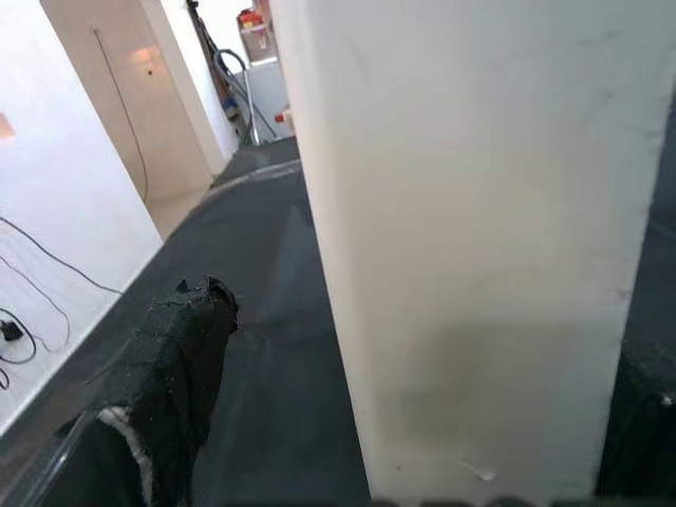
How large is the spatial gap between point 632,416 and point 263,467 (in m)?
0.12

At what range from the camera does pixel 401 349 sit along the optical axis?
64mm

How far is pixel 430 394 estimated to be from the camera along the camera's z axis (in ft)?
0.22

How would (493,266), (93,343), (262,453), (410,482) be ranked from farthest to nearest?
1. (93,343)
2. (262,453)
3. (410,482)
4. (493,266)

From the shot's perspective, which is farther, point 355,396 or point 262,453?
point 262,453

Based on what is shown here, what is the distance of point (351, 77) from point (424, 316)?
0.108 ft

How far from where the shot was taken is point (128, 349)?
2.67 inches

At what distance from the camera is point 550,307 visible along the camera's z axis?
0.188 feet

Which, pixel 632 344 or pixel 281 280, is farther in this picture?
pixel 281 280

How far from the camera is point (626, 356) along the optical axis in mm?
64

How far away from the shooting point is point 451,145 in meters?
0.05

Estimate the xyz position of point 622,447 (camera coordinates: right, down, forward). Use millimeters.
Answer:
(42, 29, 64)

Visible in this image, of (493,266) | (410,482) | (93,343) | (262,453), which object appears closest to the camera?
(493,266)

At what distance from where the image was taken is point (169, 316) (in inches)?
2.99

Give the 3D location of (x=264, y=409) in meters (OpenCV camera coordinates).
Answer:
(-0.030, 0.061, 0.167)

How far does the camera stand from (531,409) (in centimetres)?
6.5

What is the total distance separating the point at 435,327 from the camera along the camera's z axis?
61 mm

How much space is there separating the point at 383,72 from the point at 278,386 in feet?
0.50

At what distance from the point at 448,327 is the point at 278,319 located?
16.7 centimetres

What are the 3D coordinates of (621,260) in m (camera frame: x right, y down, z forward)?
(0.035, 0.001, 0.054)

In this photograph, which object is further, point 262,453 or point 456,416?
point 262,453

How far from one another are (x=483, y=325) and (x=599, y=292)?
1.5 cm
